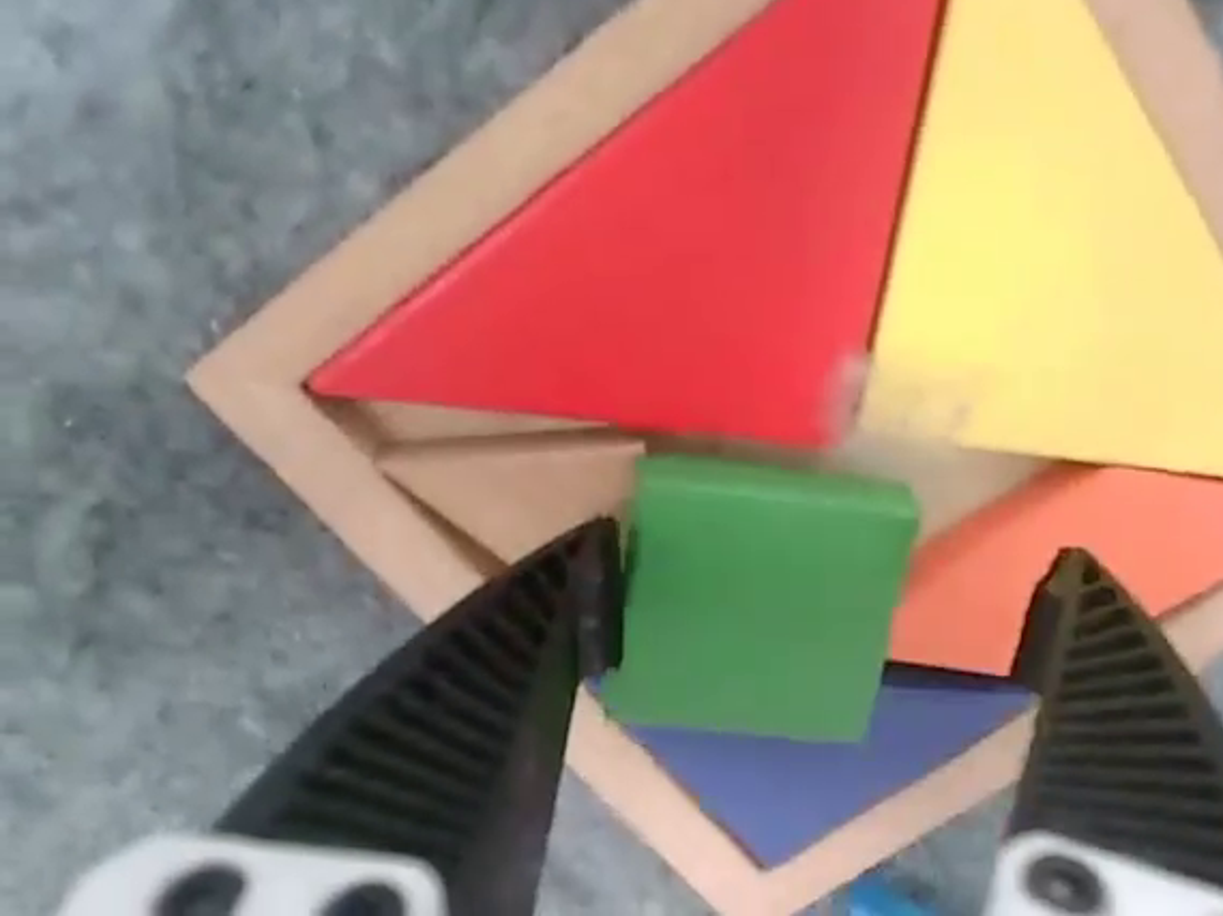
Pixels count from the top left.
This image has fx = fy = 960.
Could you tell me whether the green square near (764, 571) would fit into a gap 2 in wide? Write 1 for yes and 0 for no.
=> 1
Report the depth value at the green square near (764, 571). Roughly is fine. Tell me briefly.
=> Along the camera's viewing axis, the green square near (764, 571) is 5 in out.
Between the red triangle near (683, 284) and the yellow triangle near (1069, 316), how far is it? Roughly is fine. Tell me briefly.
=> The yellow triangle near (1069, 316) and the red triangle near (683, 284) are 2 in apart.
